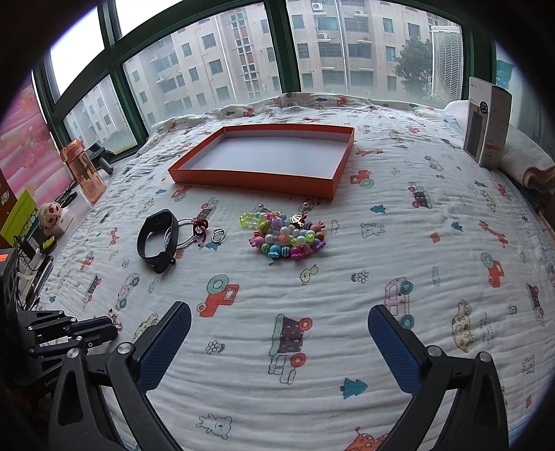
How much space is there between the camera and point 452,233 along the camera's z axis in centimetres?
18.5

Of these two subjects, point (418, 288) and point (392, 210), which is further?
point (392, 210)

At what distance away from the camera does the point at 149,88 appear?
530 mm

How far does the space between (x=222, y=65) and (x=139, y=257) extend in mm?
622

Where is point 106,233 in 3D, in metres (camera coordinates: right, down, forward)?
(-0.324, -0.012, 0.305)

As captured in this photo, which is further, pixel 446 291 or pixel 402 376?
pixel 446 291

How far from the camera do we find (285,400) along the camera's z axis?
0.118m

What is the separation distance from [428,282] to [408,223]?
0.077 m

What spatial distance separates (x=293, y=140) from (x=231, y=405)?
0.425 meters

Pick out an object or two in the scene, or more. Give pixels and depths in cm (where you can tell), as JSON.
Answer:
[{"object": "beads", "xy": [288, 238], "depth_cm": 20.7}, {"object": "white carton", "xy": [487, 124]}, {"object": "orange bottle", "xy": [83, 169]}]

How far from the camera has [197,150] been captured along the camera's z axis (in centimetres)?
39.9

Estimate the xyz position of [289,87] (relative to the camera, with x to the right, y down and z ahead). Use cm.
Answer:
(3.2, -43.9, 50.2)

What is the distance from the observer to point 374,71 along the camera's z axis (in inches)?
17.26

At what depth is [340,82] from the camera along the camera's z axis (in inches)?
19.35

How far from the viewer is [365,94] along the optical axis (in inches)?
19.85

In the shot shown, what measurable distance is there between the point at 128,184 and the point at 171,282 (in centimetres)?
38.3

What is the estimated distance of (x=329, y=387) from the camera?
0.394 ft

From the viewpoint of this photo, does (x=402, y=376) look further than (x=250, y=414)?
No
